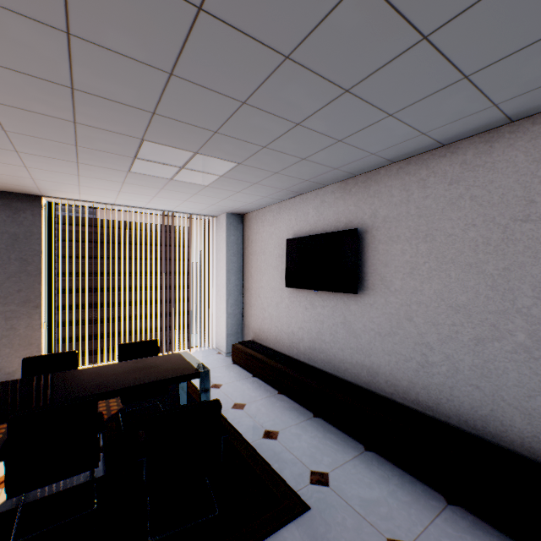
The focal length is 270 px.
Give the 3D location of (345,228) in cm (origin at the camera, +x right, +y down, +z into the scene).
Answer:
(99, -55, 357)

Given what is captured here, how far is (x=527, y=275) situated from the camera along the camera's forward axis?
6.88 feet

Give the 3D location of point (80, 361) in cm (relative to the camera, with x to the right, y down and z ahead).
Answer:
(-3596, 1722, 5125)

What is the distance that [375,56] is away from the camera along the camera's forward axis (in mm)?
1501

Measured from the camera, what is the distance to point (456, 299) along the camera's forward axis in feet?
8.20

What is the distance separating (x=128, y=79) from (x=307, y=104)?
1182 mm

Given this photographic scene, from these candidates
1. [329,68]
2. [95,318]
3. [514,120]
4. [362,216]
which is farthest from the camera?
[95,318]

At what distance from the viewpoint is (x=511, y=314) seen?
7.14ft

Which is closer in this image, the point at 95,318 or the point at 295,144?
the point at 295,144

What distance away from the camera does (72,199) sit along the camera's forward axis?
458cm

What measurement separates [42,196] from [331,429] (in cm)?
545

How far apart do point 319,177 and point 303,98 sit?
1670 mm

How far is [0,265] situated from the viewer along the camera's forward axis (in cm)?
411

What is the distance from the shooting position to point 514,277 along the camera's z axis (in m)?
2.16

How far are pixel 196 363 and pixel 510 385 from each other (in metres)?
2.93

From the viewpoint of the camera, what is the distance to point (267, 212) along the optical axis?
5098 millimetres

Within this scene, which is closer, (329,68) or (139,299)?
(329,68)

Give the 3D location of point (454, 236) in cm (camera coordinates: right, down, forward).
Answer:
(171, -32, 252)

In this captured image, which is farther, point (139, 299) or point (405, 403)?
point (139, 299)

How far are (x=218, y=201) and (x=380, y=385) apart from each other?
3705 mm

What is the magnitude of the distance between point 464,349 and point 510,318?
0.46m

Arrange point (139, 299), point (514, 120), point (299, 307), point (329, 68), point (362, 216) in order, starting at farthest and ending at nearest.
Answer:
point (139, 299) > point (299, 307) > point (362, 216) > point (514, 120) > point (329, 68)

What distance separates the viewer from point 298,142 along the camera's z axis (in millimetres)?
2521
